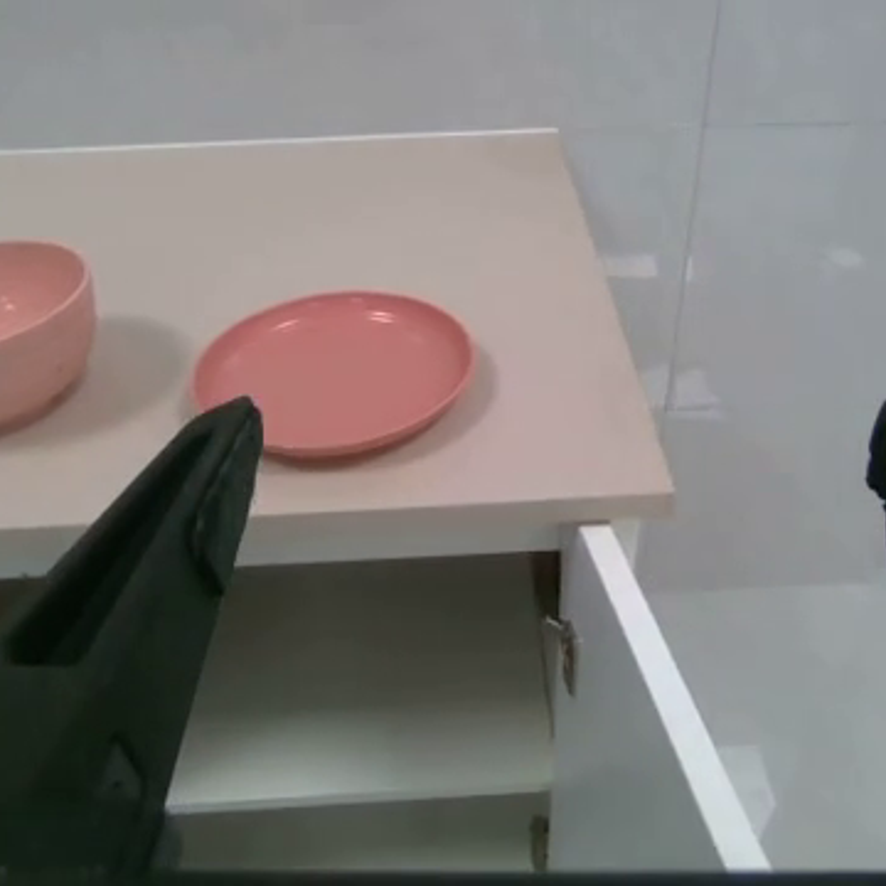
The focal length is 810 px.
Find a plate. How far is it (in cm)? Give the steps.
Pixel: (335, 370)
Edge pixels: (193, 397), (476, 357)
Size in the image = sqrt((476 - 193)^2 + (397 - 357)^2) = 286 px
Physical size: about 16.8 cm
Depth = focal length * physical size / size in the image = 810 * 16.8 / 286 = 47.6 cm
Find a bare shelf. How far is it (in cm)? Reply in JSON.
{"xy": [358, 724], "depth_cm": 70.5}
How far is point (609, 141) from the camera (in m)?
0.90
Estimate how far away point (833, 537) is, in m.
1.33
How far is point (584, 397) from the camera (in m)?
0.48
